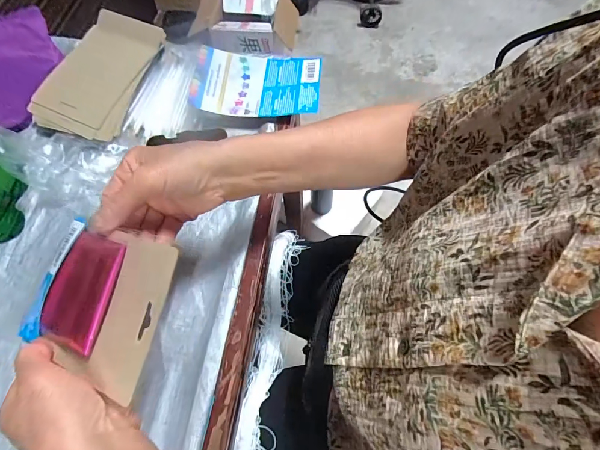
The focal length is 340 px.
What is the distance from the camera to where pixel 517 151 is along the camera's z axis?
226 mm

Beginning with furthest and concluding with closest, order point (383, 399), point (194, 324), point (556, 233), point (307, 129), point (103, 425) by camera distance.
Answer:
point (194, 324) > point (307, 129) > point (383, 399) > point (103, 425) > point (556, 233)

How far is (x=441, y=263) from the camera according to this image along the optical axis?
249 mm

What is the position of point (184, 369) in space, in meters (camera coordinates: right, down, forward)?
(-0.123, 0.153, 0.363)

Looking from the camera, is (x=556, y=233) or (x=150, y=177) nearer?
(x=556, y=233)

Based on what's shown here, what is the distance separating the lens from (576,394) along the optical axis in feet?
0.51

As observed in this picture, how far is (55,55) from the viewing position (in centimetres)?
55.3

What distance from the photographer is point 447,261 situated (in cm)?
24.5

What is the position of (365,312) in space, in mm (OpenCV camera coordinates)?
(64, 85, 334)

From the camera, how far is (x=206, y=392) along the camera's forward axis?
0.34 m

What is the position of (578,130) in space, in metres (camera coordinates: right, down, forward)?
(0.164, -0.056, 0.202)

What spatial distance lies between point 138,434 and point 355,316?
0.684ft

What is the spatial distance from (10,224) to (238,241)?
29.5 centimetres

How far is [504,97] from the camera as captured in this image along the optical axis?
258 millimetres

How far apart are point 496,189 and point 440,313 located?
96 millimetres

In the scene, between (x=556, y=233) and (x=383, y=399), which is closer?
(x=556, y=233)

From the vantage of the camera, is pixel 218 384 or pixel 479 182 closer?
pixel 479 182

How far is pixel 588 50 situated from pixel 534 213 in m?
0.11

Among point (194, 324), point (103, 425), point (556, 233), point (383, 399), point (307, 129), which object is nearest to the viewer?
point (556, 233)

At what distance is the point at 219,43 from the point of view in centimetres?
127.2

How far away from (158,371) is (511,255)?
1.141ft

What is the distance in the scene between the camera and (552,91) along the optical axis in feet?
0.77

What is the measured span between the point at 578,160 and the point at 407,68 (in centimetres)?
152.9
